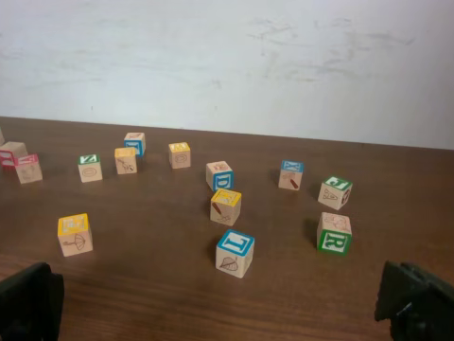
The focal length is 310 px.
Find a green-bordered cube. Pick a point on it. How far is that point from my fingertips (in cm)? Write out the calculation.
Where the fingertips would meet: at (203, 282), depth ~ 9.5 cm
Green-bordered cube: at (334, 231), depth ~ 33.3 cm
Forward = object depth - fingertip depth = 33.3 - 9.5 = 23.8 cm
Right of the fingertips ~ 14.1 cm
Down from the fingertips ~ 3.3 cm
Total distance = sqrt(forward**2 + right**2 + down**2) = sqrt(23.8**2 + 14.1**2 + 3.3**2) = 27.9 cm
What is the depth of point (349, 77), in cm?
54.1
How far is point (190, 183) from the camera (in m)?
0.461
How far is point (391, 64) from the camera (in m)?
0.522
